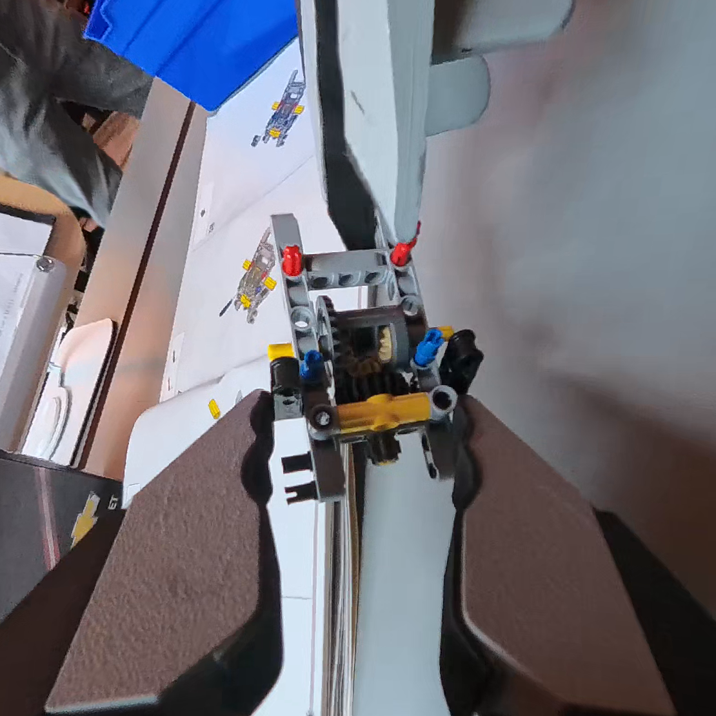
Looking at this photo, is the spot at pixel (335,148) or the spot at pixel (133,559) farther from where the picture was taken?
From the camera's viewpoint, the farther of the spot at pixel (335,148) and the spot at pixel (133,559) is the spot at pixel (335,148).
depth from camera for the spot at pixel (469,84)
The camera sees the spot at pixel (469,84) at a depth of 18.9 centimeters.
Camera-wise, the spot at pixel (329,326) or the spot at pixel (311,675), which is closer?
Of the spot at pixel (329,326) and the spot at pixel (311,675), the lower depth value goes to the spot at pixel (329,326).
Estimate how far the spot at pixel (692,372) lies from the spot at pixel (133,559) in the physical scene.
From the spot at pixel (133,559) to the spot at pixel (692,372) it is 14.0 centimeters.
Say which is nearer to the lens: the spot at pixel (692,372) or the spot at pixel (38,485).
Between the spot at pixel (692,372) and the spot at pixel (38,485), the one that comes first in depth is the spot at pixel (692,372).
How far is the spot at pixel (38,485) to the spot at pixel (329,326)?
The straight-line distance between the spot at pixel (38,485) and the spot at pixel (329,326) is 26.6 centimeters.
